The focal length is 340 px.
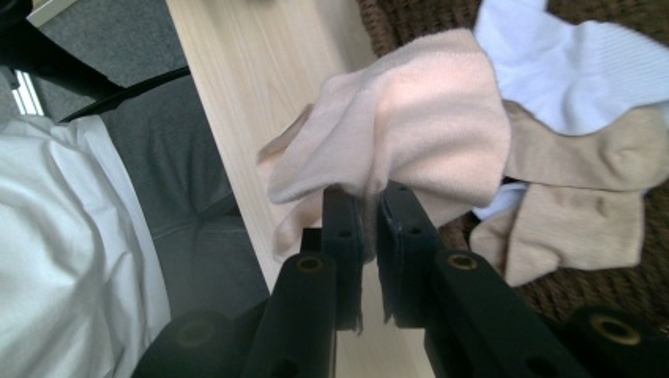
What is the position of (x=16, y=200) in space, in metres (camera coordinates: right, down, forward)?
(-0.345, 0.013, 0.370)

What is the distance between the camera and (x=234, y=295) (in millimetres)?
454

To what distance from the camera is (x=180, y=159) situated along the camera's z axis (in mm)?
436

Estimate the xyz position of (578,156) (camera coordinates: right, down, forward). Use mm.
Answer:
(182, -24, 254)

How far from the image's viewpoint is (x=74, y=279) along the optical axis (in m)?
0.376

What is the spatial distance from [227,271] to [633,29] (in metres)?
0.483

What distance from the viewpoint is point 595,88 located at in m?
0.255

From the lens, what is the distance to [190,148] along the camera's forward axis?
43.6 cm

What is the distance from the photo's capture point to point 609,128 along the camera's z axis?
0.248m

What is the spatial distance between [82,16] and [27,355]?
1.240m

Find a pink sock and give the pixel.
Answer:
(411, 133)

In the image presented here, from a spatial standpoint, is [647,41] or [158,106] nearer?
[647,41]

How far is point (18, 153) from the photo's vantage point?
1.263ft

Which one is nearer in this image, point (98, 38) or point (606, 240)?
point (606, 240)

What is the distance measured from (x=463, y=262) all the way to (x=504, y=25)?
0.273 meters

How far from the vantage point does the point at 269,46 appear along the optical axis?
12.89 inches

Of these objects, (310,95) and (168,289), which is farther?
(168,289)
